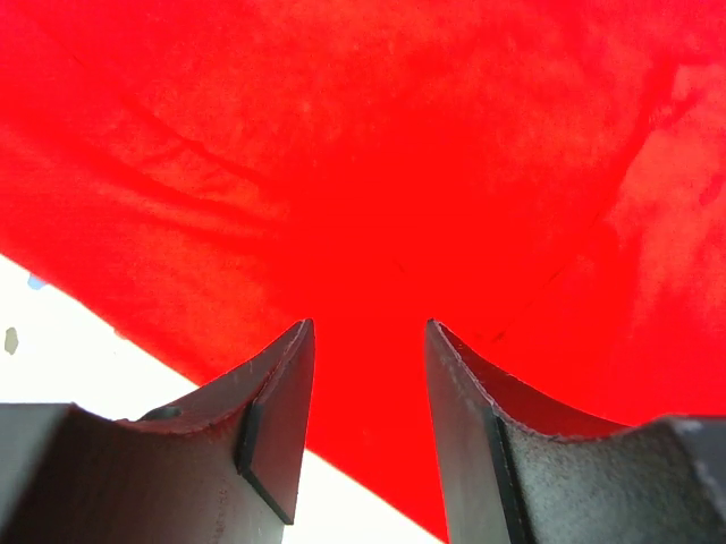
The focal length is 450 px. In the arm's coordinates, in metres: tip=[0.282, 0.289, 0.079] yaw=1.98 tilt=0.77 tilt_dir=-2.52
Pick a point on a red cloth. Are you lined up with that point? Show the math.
Red cloth: pixel (228, 170)
Spot straight below the gripper: (397, 299)
Gap right in the image ≈ -0.084 m
Gap up in the image ≈ 0.061 m
Image right, in the arm's axes = (cos(yaw), sin(yaw)) = (cos(1.98), sin(1.98)) = (-0.398, 0.917)
Image up, in the arm's axes = (-sin(yaw), cos(yaw)) = (-0.917, -0.398)
Move = gap right × image right + gap up × image up = -0.084 × (-0.398, 0.917) + 0.061 × (-0.917, -0.398) = (-0.023, -0.101) m
Target = tip + move = (0.282, 0.289) + (-0.023, -0.101) = (0.259, 0.188) m
Length of the move = √((-0.023)² + (-0.101)²) = 0.104 m
Lined up (within 0.02 m)? 0.104 ≥ 0.02, so no
